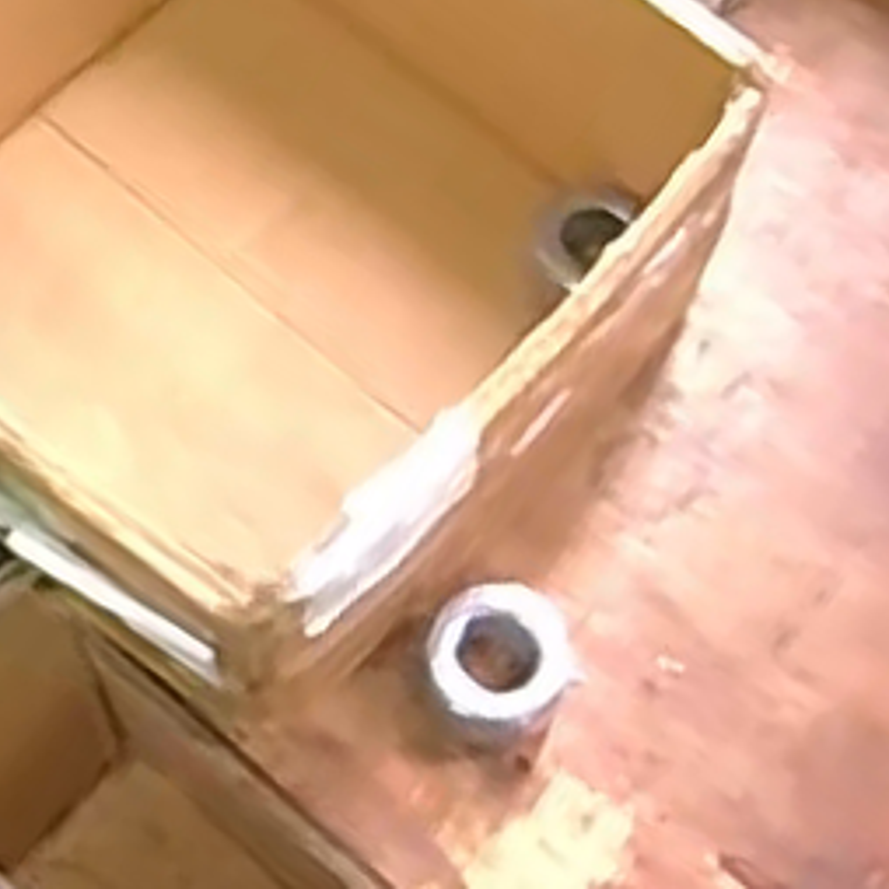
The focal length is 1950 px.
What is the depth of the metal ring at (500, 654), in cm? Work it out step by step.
Opposite edges: (500, 582), (500, 746)
Real size: about 7.0 cm
Size in the image = 746 - 582 = 164 px
Distance from the camera = focal length * real size / size in the image = 1950 * 7.0 / 164 = 83.2 cm
